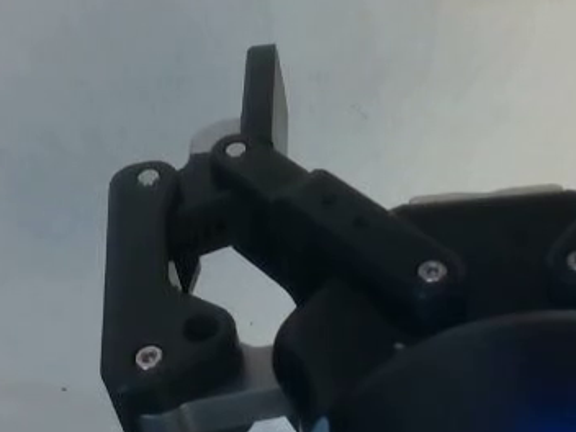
distance camera the point at (133, 107)
In centimetres, please. Use a full sentence.
Looking through the camera, the point at (133, 107) is about 42.7 cm away.

Range to the point at (373, 0), in centimetres? Use a full sentence.
The distance between the lens and the point at (373, 0) is 38.2 cm.

Given 18 cm, is the point at (146, 30) nearer the camera than that?
No

Work out how far the point at (351, 48) is from the camera's viewpoint. In centimetres, please. Use a full sentence.
The range from the camera to the point at (351, 48) is 40.0 cm.

Give me the range from the camera to the point at (210, 38). In centimetres, please. Use a full sentence.
The point at (210, 38) appears at a camera distance of 39.8 cm.

